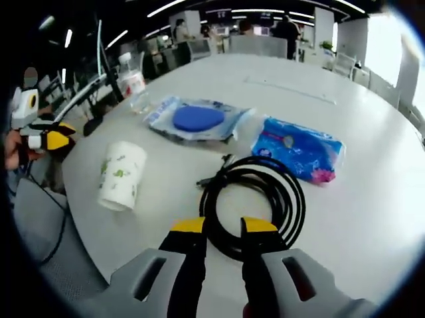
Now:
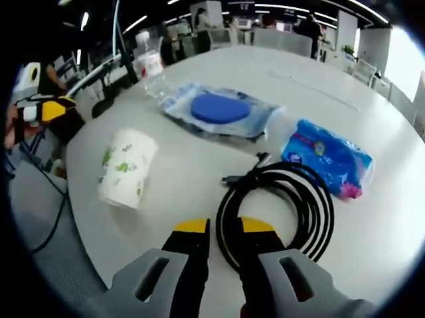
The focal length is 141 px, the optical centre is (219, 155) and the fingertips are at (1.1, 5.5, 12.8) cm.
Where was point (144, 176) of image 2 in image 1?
[137, 180]
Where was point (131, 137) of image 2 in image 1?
[124, 148]
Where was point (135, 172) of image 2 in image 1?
[129, 177]
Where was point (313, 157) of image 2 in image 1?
[283, 150]
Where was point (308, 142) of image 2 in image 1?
[277, 137]
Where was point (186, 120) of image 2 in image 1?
[169, 131]
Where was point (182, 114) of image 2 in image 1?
[165, 127]
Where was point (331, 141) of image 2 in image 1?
[298, 134]
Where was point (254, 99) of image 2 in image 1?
[227, 106]
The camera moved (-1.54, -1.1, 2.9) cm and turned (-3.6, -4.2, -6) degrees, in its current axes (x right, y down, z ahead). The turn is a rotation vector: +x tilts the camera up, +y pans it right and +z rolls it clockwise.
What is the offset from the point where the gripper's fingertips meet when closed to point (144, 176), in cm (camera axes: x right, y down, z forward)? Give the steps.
In image 1: (137, 180)
Lens distortion: too large to triangulate
Estimated depth ≈ 13.9 cm
Right of the camera ≈ -8.3 cm
Down from the camera ≈ 2.4 cm
From the fingertips = (right, down, depth) - fingertips = (-8.3, 2.4, 13.9) - (1.1, 5.5, 12.8) = (-9.4, -3.1, 1.1) cm
Would closing now pinch that exact spot? no
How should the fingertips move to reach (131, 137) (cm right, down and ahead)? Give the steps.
In image 1: (124, 148)
Lens distortion: too large to triangulate
Estimated depth ≈ 13.3 cm
Right of the camera ≈ -9.6 cm
Down from the camera ≈ -1.9 cm
From the fingertips = (right, down, depth) - fingertips = (-9.6, -1.9, 13.3) - (1.1, 5.5, 12.8) = (-10.7, -7.4, 0.5) cm
Would closing now pinch that exact spot? no
